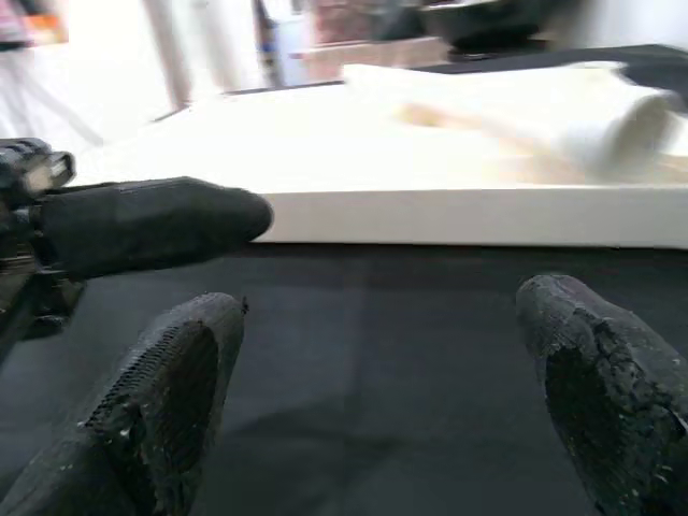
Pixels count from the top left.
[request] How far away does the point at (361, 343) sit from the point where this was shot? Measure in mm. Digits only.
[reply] 207
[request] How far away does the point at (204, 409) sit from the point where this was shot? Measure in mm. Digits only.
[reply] 78
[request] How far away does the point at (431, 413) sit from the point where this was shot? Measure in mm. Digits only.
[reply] 169
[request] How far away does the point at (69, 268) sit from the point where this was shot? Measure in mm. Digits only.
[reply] 142
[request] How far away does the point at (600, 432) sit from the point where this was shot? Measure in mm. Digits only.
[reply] 69
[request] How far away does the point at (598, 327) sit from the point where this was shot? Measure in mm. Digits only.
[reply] 71
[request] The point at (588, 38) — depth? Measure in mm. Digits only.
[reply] 885
